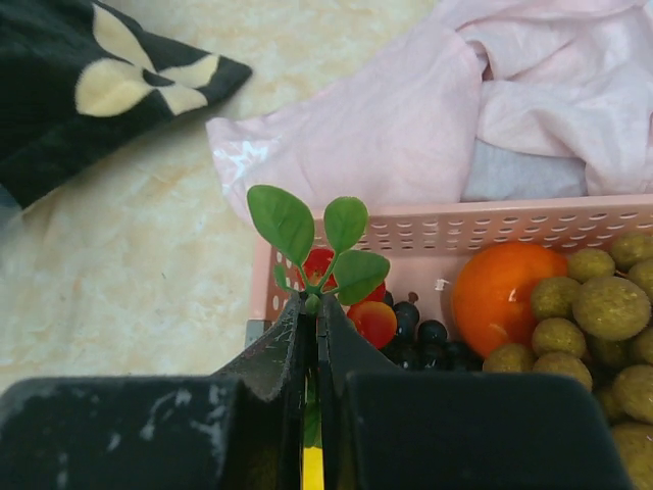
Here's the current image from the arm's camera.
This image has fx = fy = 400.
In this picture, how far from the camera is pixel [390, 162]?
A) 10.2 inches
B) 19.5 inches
A
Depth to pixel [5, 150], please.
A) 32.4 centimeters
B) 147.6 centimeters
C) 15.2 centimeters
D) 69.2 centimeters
A
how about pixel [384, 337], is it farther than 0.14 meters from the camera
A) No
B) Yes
B
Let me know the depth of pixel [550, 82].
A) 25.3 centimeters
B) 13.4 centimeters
A
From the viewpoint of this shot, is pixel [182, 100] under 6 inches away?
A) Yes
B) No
B
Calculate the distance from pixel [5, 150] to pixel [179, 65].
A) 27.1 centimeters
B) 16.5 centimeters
B
